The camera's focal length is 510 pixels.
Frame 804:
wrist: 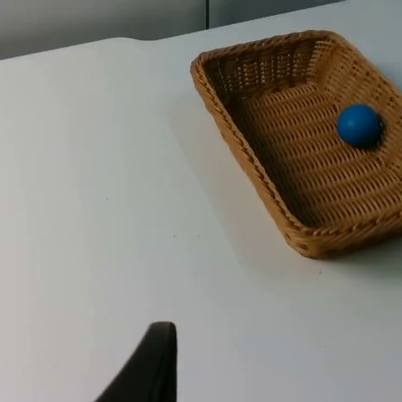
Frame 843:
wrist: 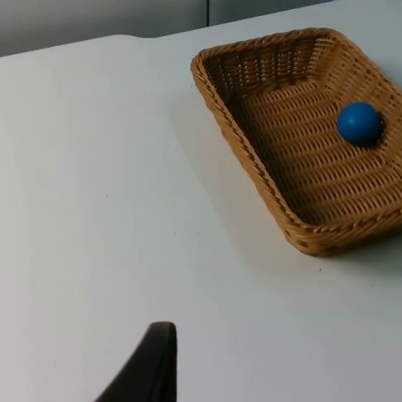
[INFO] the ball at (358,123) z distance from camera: 22.1 inches
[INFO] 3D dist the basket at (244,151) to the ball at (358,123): 6.1 inches
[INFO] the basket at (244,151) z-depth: 19.2 inches
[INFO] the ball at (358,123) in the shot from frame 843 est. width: 2.1 inches
